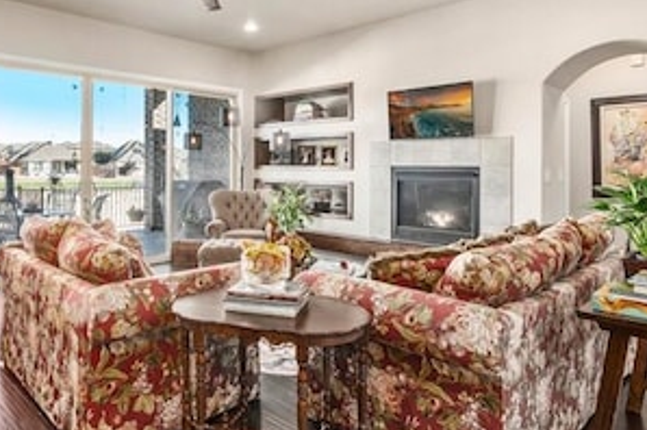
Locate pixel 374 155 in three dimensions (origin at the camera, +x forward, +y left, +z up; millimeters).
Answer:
(6051, -518, 733)

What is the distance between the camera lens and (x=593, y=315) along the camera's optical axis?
220 centimetres

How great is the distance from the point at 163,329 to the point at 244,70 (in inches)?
219

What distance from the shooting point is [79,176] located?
5452 mm

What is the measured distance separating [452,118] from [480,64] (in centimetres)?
59

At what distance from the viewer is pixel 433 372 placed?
2126 mm

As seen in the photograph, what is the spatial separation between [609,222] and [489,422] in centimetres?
107

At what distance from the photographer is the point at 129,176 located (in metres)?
6.04

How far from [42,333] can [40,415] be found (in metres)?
0.43

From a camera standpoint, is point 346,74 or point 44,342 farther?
point 346,74

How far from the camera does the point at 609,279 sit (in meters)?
2.94

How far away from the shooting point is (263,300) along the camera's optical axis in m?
1.97

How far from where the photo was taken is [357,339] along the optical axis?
1.92m

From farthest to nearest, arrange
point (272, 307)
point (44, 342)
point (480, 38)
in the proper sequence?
point (480, 38)
point (44, 342)
point (272, 307)

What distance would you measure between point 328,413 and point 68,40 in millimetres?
4822

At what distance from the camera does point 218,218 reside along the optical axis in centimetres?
606

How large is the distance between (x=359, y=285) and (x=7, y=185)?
14.4 ft

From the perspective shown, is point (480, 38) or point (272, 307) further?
point (480, 38)

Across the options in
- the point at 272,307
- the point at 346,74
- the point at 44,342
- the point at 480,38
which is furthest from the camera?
the point at 346,74

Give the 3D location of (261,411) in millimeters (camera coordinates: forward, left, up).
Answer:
(2680, 351, -981)

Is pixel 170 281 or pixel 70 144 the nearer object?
pixel 170 281

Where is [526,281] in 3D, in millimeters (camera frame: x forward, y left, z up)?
(2152, -749, -237)

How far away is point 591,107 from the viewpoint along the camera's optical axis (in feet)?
23.3
